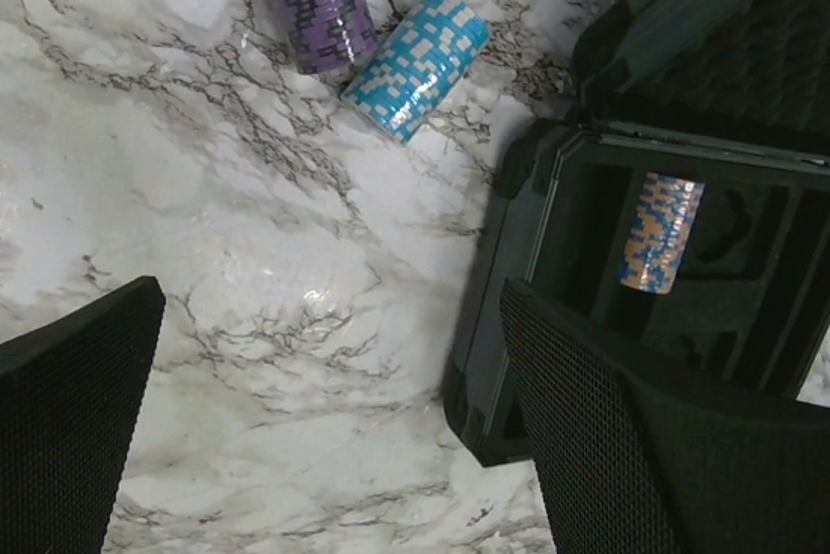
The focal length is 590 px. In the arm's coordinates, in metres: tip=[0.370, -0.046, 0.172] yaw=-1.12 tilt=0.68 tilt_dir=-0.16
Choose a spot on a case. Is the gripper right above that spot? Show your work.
Case: at (705, 73)
Spot straight below the gripper: (205, 158)
Gap right in the picture ≈ 0.248 m
Gap up in the picture ≈ 0.035 m
Picture right, in the arm's axes = (cos(yaw), sin(yaw)) = (cos(-1.12), sin(-1.12)) = (0.436, -0.900)
Picture up, in the arm's axes = (-sin(yaw), cos(yaw)) = (0.900, 0.436)
Move = gap right * picture right + gap up * picture up = 0.248 * (0.436, -0.900) + 0.035 * (0.900, 0.436) = (0.140, -0.208) m
New position = tip + move = (0.370, -0.046) + (0.140, -0.208) = (0.510, -0.254) m
Distance to move = sqrt(0.140^2 + (-0.208)^2) = 0.251 m
Lined up (within 0.02 m)? 0.251 >= 0.02, so no
